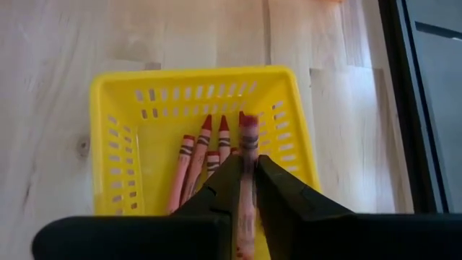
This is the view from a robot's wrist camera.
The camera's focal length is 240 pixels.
What direction, left or right, puts the gripper in line with the yellow bin at (151, 105)?

left

How far off are the gripper fingertips from the red crayon at (195, 170)?

6.5 centimeters

Estimate depth: the yellow bin at (151, 105).

14.8 centimeters

In this wrist-cam shot, should you move up or down to point straight at the yellow bin at (151, 105)?

up

